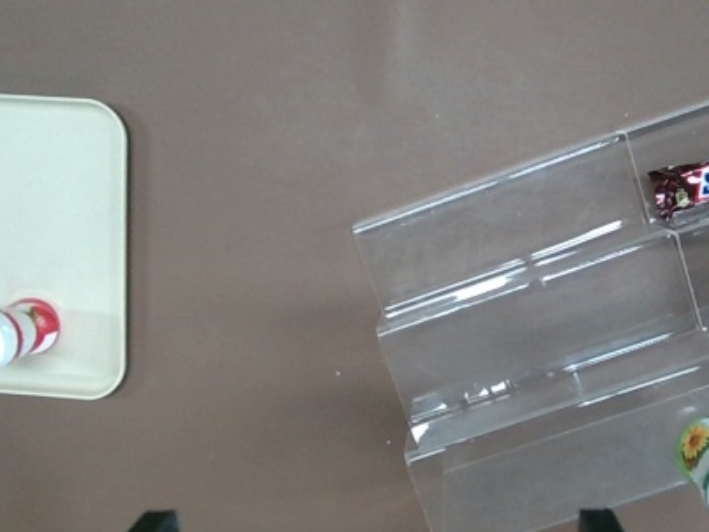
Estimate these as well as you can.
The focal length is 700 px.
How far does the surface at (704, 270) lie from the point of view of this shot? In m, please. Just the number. 0.553
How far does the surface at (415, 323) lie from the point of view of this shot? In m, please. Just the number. 0.589
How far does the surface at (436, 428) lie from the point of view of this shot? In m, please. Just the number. 0.569
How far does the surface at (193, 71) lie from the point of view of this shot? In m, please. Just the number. 0.598
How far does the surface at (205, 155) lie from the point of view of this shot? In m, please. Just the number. 0.607
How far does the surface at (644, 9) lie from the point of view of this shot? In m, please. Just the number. 0.538
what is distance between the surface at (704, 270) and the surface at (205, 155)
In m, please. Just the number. 0.427
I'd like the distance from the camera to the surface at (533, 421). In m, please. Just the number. 0.576
